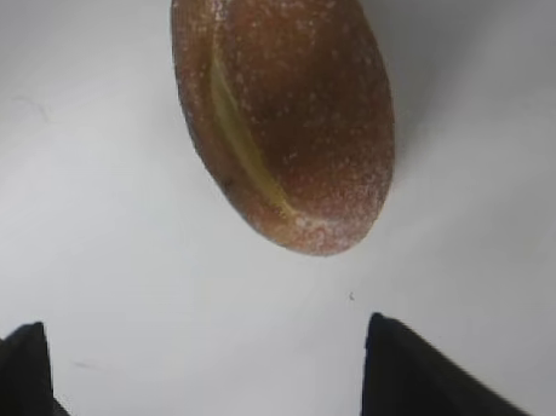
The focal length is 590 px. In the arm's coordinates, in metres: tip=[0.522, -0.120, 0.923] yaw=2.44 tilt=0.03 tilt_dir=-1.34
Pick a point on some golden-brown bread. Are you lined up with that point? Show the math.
Golden-brown bread: pixel (285, 94)
Spot straight below the gripper: (206, 172)
Gap right in the image ≈ 0.022 m
Gap up in the image ≈ 0.042 m
Image right, in the arm's axes = (cos(yaw), sin(yaw)) = (cos(2.44), sin(2.44)) = (-0.764, 0.645)
Image up, in the arm's axes = (-sin(yaw), cos(yaw)) = (-0.645, -0.764)
Move = gap right × image right + gap up × image up = 0.022 × (-0.764, 0.645) + 0.042 × (-0.645, -0.764) = (-0.044, -0.018) m
Goal = tip + move = (0.522, -0.120) + (-0.044, -0.018) = (0.478, -0.138) m
Distance to move = √((-0.044)² + (-0.018)²) = 0.048 m
Lined up (within 0.02 m)? 0.048 ≥ 0.02, so no
